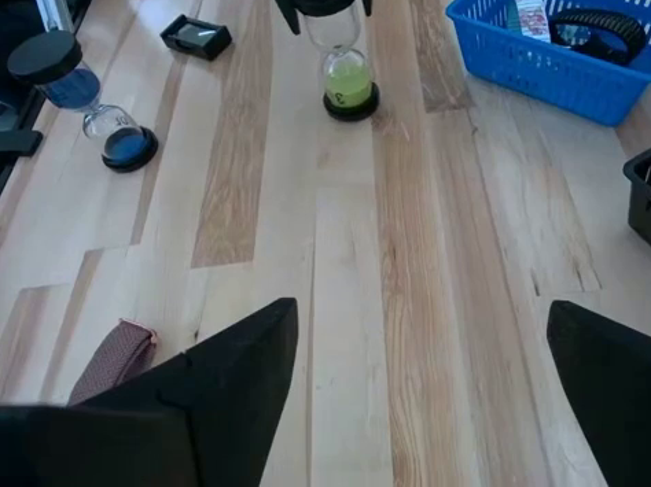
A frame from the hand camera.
Is 54 centimetres more than the distance from the fingertips to the hourglass near <44, 63>? Write 1 for yes and 0 for no.
Answer: 1
Is the brown strap at a distance of less than 10 centimetres from the tips of the gripper fingers? Write 1 for yes and 0 for no.
Answer: 0
